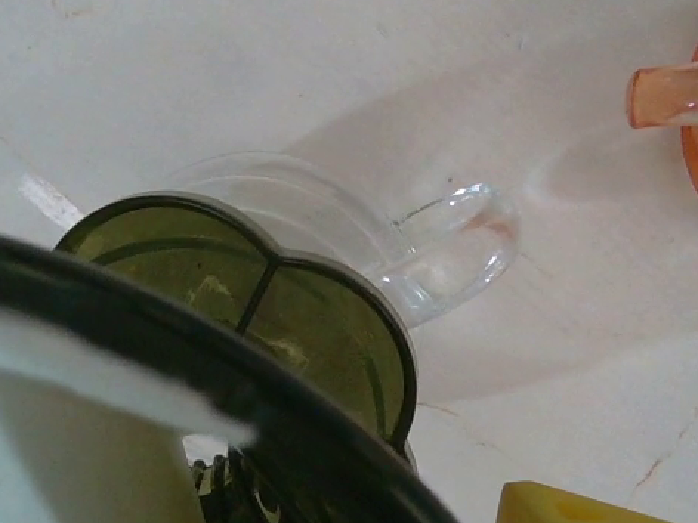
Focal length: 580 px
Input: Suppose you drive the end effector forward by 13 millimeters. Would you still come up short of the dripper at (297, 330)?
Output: yes
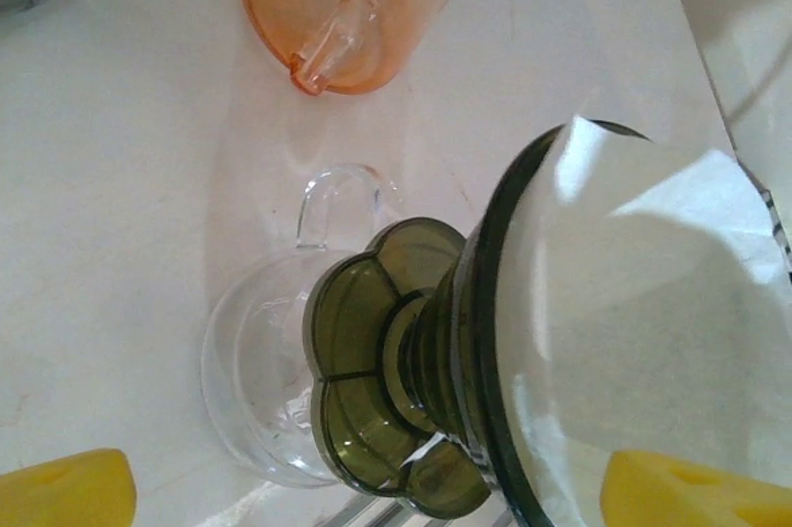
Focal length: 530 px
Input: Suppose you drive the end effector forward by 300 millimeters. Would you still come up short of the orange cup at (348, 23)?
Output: no
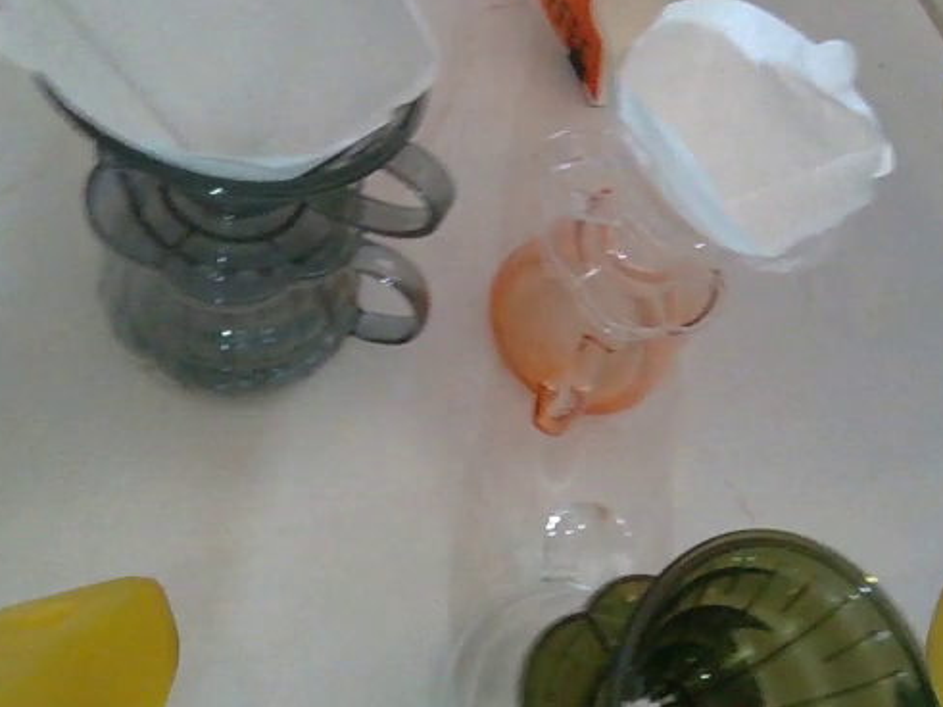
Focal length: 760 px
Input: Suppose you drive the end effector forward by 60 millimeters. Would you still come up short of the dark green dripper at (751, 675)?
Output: yes
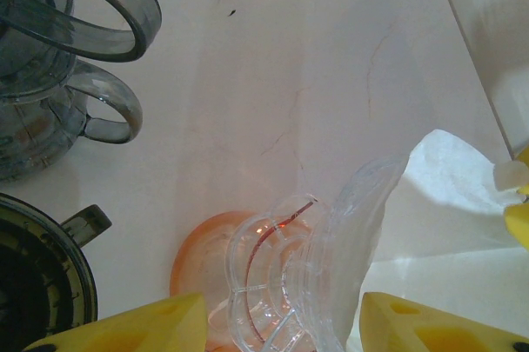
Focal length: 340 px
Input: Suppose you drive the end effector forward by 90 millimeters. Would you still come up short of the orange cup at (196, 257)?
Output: yes
